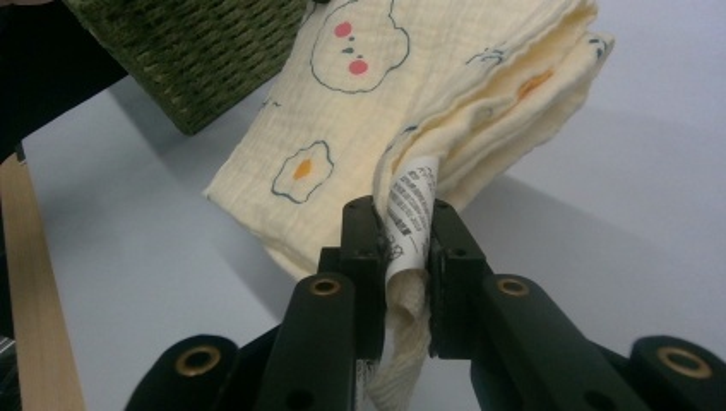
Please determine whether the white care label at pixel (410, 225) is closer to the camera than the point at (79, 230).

yes

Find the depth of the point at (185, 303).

23 centimeters

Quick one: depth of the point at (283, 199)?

14 centimeters

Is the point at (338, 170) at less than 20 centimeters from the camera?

yes

